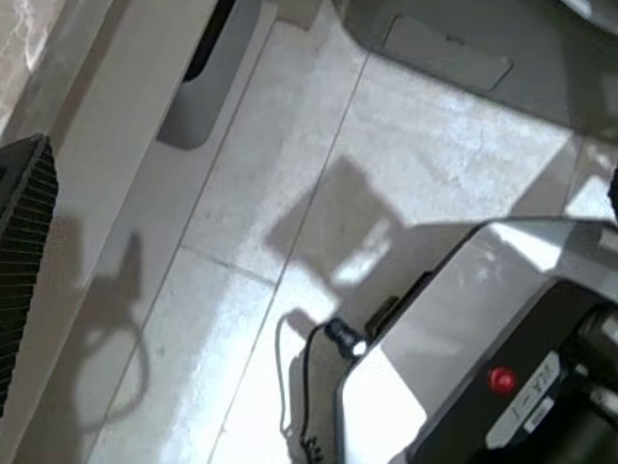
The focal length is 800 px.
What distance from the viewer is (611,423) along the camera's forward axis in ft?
2.707

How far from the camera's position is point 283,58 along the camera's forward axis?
1.162 metres

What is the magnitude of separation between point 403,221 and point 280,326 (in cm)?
23.2

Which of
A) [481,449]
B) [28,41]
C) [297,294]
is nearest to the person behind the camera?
[28,41]

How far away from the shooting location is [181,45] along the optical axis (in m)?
0.713

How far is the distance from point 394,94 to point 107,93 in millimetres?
577

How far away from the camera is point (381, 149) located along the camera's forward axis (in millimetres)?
1169

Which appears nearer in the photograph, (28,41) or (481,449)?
(28,41)

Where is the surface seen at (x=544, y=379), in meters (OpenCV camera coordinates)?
(0.230, 0.144, 0.806)

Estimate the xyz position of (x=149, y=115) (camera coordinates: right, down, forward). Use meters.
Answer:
(-0.141, -0.103, 0.696)

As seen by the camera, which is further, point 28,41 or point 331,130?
point 331,130

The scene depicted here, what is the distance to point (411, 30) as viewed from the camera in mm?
1021

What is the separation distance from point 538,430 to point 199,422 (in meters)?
0.463

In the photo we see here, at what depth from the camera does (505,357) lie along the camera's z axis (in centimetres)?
81.2

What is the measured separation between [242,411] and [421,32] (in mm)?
554

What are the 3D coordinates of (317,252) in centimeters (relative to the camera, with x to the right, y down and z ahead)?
(1.0, 2.7, 113.8)

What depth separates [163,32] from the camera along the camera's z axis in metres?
0.712

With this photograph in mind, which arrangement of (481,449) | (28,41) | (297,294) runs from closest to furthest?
1. (28,41)
2. (481,449)
3. (297,294)

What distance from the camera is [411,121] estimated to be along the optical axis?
1.180 m

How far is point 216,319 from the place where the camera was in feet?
3.632

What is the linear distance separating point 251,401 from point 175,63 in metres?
0.548

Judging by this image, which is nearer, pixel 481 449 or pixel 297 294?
pixel 481 449

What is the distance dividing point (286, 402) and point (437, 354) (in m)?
0.322
